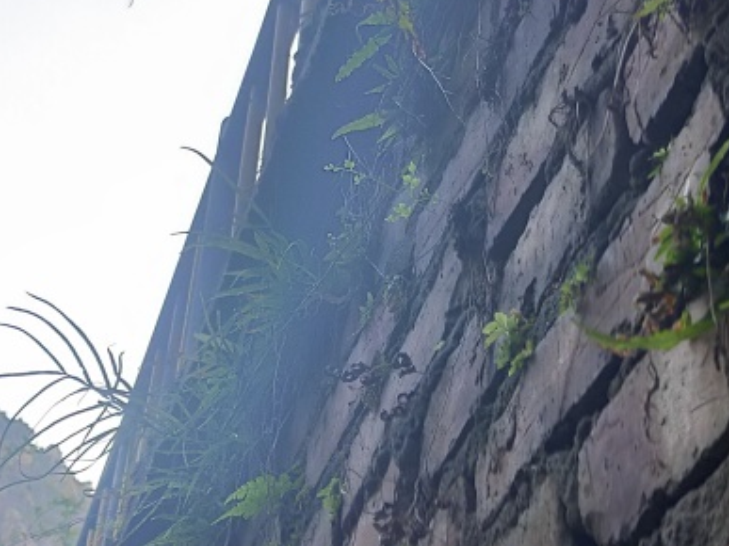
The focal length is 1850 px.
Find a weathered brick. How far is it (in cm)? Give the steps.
Pixel: (599, 311)
Opposite edges: (479, 505), (718, 104)
Size in pixels = sqrt((718 - 479)**2 + (505 - 104)**2) = 467 px
True size ~ 21.6 cm
Distance = focal length * true size / size in pixels = 1850 * 21.6 / 467 = 85.6 cm
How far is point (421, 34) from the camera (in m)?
1.225
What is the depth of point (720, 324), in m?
0.724
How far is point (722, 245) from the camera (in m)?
0.727
